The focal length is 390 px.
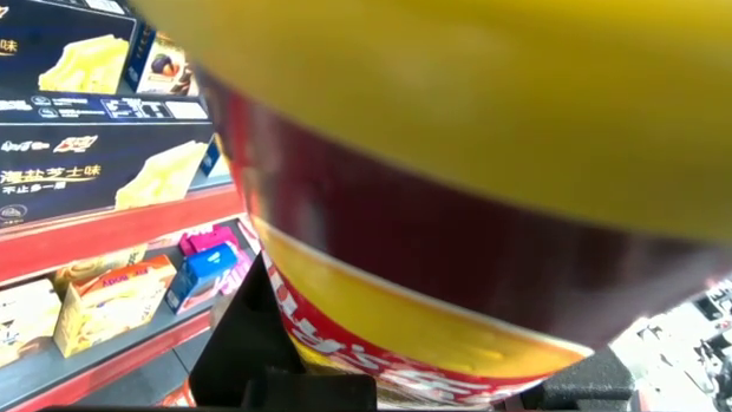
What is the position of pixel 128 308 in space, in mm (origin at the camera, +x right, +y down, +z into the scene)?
(-375, 161, 585)

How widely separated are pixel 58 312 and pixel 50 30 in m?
0.382

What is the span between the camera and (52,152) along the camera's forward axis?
0.246 metres

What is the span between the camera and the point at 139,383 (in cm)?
93.8

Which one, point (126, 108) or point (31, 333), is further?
point (31, 333)

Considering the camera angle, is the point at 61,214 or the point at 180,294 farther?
the point at 180,294

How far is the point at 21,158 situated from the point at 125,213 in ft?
0.360

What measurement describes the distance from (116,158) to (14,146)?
0.206 feet

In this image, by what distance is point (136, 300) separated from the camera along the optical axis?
580 millimetres

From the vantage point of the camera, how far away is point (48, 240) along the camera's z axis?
0.951 feet

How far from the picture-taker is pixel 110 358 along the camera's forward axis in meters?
0.602

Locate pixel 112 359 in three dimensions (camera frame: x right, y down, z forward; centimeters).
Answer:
(-41.3, 25.0, 60.5)

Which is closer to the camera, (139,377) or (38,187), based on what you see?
(38,187)

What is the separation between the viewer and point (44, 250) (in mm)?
289

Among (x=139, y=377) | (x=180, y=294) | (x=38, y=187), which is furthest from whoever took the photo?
(x=139, y=377)

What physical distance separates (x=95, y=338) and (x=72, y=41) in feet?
1.524

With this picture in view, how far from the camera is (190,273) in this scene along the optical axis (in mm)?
661

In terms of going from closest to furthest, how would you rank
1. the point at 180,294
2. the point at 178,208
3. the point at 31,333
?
the point at 178,208, the point at 31,333, the point at 180,294

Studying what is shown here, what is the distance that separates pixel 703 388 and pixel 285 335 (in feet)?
6.602

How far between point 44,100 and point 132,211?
0.127 meters

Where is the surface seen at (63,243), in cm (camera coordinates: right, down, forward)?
(-24.6, 3.1, 30.0)

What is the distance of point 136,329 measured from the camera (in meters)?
0.655

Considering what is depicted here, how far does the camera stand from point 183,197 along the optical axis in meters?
0.378
